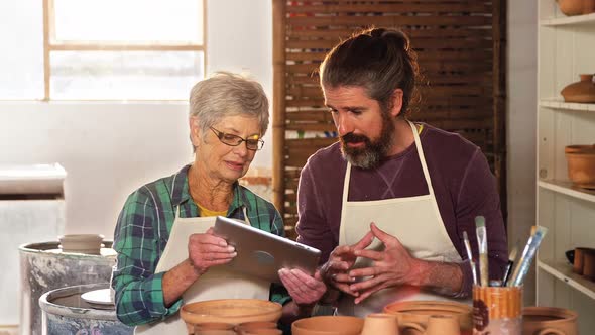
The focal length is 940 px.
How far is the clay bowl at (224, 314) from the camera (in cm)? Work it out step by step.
Edges: (180, 314), (282, 309)
True size parallel to the image plane ~ 23.3 cm
Apparent size = sqrt((282 - 180)**2 + (314 - 309)**2) = 102 px
Depth = focal length * true size / apparent size = 940 * 23.3 / 102 = 214.7 cm
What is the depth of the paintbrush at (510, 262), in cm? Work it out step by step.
Edges: (516, 245), (504, 285)
True size parallel to the image plane ~ 9.1 cm
Apparent size = sqrt((516 - 504)**2 + (285 - 245)**2) = 42 px
Depth = focal length * true size / apparent size = 940 * 9.1 / 42 = 203.7 cm
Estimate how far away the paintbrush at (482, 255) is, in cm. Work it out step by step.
Edges: (479, 215), (485, 286)
True size parallel to the image plane ~ 14.6 cm
Apparent size = sqrt((485 - 479)**2 + (286 - 215)**2) = 71 px
Depth = focal length * true size / apparent size = 940 * 14.6 / 71 = 193.3 cm
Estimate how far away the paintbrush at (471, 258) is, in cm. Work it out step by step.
Edges: (464, 231), (477, 284)
True size parallel to the image plane ~ 11.4 cm
Apparent size = sqrt((477 - 464)**2 + (284 - 231)**2) = 55 px
Depth = focal length * true size / apparent size = 940 * 11.4 / 55 = 194.8 cm
